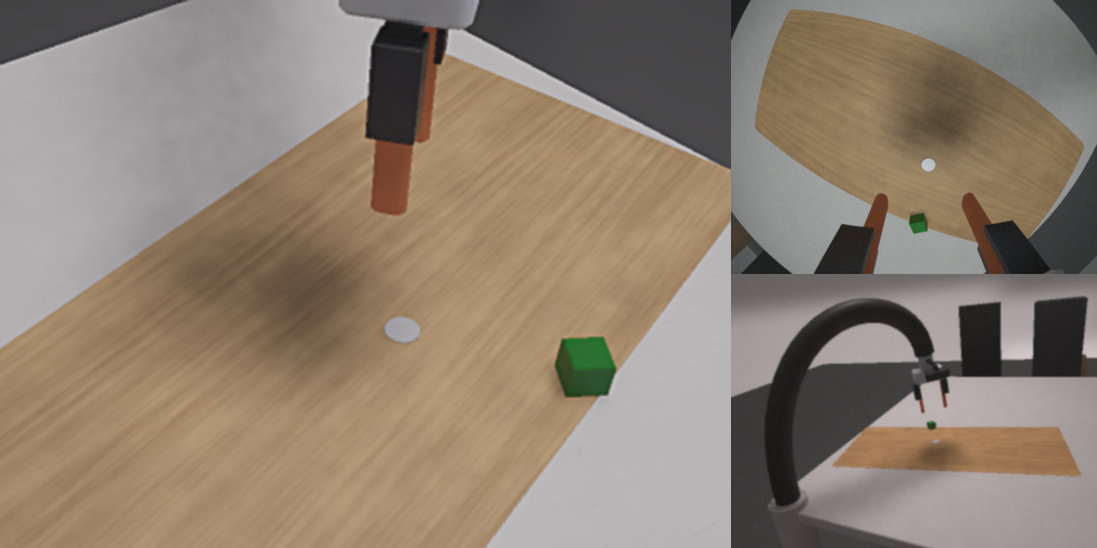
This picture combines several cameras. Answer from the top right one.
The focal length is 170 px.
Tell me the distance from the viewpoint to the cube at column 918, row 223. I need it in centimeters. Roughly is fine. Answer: That's 24 centimeters.
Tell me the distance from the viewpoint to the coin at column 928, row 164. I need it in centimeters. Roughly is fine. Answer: That's 24 centimeters.
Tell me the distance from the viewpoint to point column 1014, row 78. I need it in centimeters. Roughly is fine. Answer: That's 21 centimeters.
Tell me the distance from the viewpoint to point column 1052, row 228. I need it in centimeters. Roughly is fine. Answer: That's 108 centimeters.
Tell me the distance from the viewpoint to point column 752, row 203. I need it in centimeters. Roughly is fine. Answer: That's 33 centimeters.
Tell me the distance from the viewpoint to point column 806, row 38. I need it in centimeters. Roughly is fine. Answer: That's 22 centimeters.
